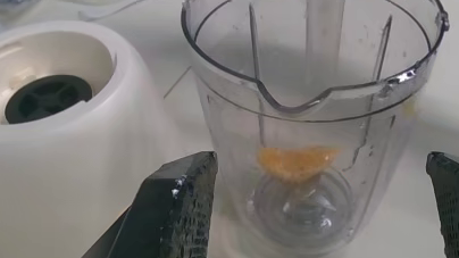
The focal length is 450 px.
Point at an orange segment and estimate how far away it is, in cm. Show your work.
Pixel: (295, 166)
Opposite edges: (261, 166), (331, 164)
Apparent size = √((331 - 261)² + (166 - 164)²) = 70 px
Physical size ≈ 3.4 cm
Distance = focal length · physical size / apparent size = 450 · 3.4 / 70 = 21.9 cm
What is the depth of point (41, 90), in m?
0.258
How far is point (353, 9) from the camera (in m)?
0.266
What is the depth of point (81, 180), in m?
0.229
